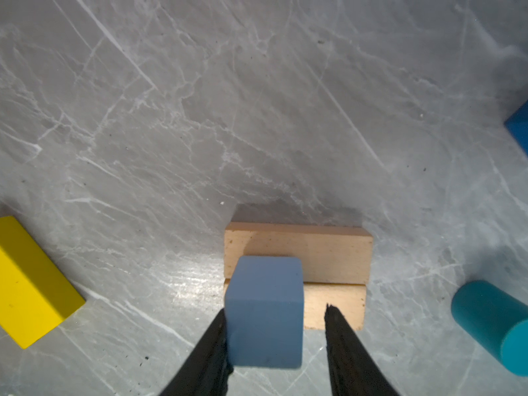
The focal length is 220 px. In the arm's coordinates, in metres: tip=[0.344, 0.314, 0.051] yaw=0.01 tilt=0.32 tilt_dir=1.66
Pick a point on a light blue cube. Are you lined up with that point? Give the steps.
Light blue cube: at (264, 309)
Where the gripper would land: (276, 318)
Error right in the picture ≈ -0.004 m
Error up in the picture ≈ 0.013 m
Picture right, in the arm's axes = (cos(yaw), sin(yaw)) = (cos(0.01), sin(0.01)) = (1.000, 0.010)
Picture up, in the arm's axes = (-sin(yaw), cos(yaw)) = (-0.010, 1.000)
Move = error right * picture right + error up * picture up = -0.004 * (1.000, 0.010) + 0.013 * (-0.010, 1.000) = (-0.004, 0.013) m
New position = tip + move = (0.344, 0.314) + (-0.004, 0.013) = (0.340, 0.327) m
Length of the move = sqrt((-0.004)^2 + 0.013^2) = 0.014 m
Lined up (within 0.02 m)? 0.014 < 0.02, so yes
